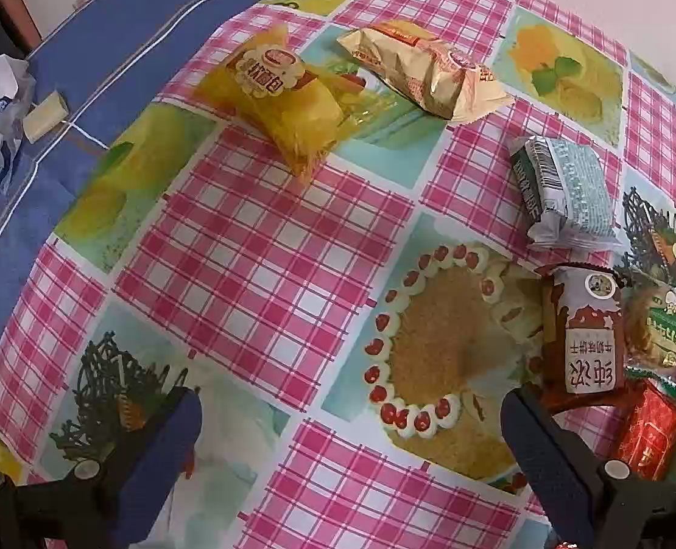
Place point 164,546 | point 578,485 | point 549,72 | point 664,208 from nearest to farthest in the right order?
1. point 578,485
2. point 164,546
3. point 664,208
4. point 549,72

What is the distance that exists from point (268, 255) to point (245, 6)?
237 millimetres

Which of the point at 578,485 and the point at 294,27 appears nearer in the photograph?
the point at 578,485

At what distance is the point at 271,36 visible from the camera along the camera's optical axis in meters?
0.18

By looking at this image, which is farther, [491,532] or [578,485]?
[491,532]

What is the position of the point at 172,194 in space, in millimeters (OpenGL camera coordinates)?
(-96, 46, -197)

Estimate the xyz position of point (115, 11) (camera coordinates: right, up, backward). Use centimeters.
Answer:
(-23.7, 28.0, -26.9)

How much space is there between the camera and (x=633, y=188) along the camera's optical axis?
20.3 centimetres

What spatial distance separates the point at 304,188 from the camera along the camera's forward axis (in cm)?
19.9

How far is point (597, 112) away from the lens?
22.0cm

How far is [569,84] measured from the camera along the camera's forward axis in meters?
0.23

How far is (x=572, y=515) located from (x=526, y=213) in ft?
0.57

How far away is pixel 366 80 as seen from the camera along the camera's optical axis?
224 mm

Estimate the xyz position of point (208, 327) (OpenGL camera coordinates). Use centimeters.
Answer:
(-6.4, -2.6, -17.5)

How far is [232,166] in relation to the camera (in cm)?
20.3

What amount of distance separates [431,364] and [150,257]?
15.6 cm

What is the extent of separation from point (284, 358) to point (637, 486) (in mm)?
151

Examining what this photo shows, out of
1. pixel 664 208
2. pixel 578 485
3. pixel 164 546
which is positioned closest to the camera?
pixel 578 485

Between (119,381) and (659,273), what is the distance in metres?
0.34

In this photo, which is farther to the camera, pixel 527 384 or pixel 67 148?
pixel 67 148

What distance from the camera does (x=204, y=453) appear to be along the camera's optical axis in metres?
0.16

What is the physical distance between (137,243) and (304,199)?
0.10 metres

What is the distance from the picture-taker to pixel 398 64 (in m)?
0.20
